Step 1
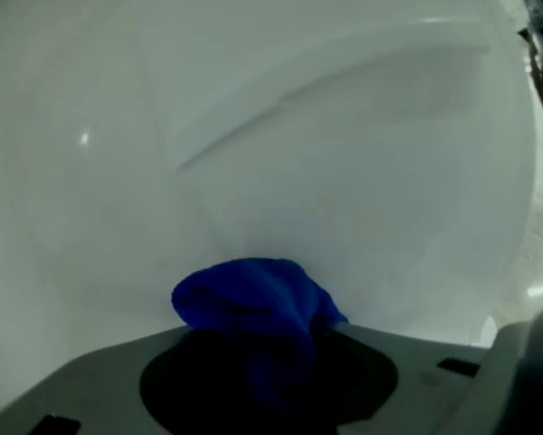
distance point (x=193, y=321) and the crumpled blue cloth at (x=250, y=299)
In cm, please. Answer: 3.3cm
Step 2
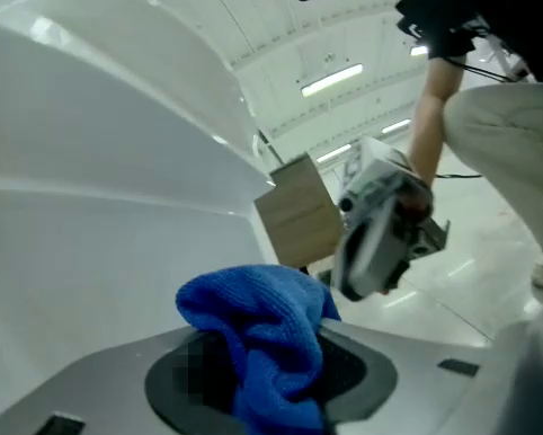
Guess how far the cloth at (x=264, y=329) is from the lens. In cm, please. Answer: 6.8cm
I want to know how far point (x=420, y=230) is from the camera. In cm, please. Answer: 15.8cm
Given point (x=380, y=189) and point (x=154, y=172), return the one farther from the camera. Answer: point (x=380, y=189)
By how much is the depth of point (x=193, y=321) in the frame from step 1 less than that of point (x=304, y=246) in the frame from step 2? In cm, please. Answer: 77.9cm
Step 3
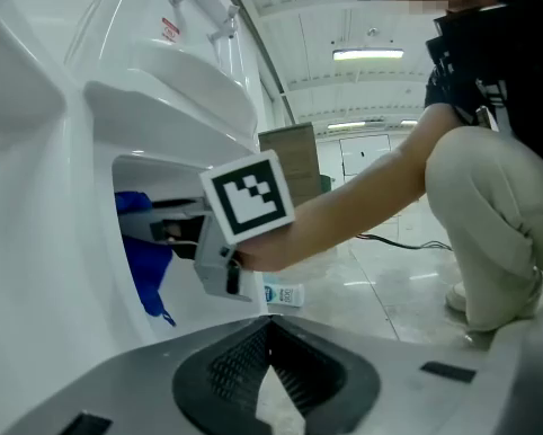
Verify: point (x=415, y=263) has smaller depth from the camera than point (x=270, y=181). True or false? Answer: false
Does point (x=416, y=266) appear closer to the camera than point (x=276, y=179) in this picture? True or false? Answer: false
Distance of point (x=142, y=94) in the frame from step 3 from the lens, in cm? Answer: 9.4cm
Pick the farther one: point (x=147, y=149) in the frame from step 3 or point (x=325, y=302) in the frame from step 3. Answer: point (x=325, y=302) in the frame from step 3
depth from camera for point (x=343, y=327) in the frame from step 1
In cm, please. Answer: 6.7cm
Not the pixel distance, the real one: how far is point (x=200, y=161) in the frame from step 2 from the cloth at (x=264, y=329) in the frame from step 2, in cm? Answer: 11.2cm
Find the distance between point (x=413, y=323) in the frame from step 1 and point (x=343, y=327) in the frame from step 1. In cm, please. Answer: 8.4cm
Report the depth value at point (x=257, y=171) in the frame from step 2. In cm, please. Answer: 17.2cm
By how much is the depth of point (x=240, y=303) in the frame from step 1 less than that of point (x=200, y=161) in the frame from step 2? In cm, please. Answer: 4.1cm
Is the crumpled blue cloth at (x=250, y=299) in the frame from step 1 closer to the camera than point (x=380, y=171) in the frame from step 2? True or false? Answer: true
